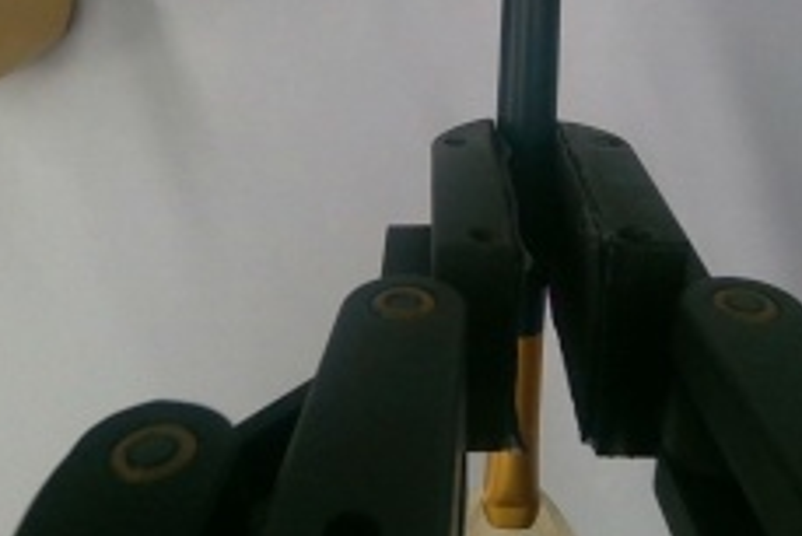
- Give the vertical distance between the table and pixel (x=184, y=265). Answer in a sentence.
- It's 0.0in up.
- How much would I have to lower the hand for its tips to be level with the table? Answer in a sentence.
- I'd estimate 3.0in.
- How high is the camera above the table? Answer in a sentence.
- It's 7.2in up.
